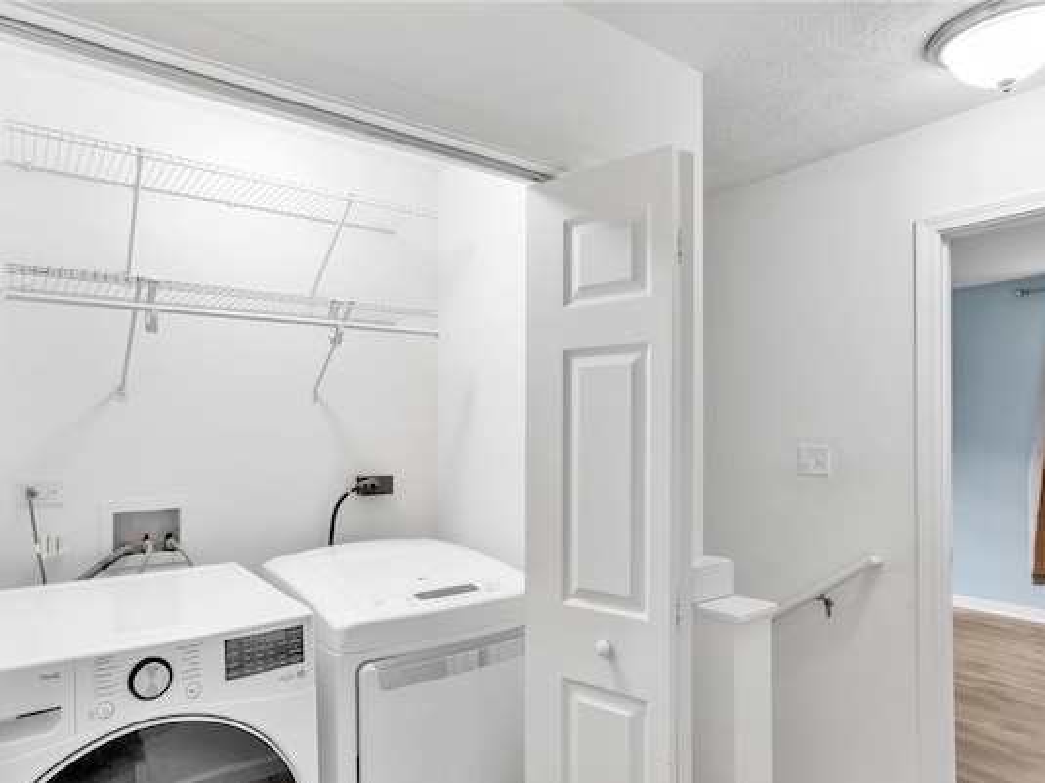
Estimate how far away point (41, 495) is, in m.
1.927
